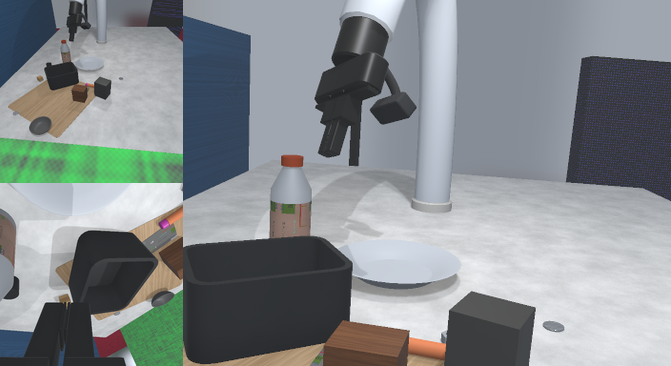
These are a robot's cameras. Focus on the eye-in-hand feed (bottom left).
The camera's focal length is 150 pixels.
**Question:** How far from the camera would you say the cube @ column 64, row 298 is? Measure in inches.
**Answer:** 14.2

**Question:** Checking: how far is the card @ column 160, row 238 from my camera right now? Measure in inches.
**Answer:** 12.9

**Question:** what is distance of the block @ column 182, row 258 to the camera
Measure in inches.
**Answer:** 12.9

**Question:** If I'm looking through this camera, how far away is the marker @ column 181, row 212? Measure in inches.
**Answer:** 10.9

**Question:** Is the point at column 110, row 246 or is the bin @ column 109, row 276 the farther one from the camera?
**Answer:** bin @ column 109, row 276

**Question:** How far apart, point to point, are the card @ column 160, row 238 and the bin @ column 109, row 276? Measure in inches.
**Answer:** 5.4

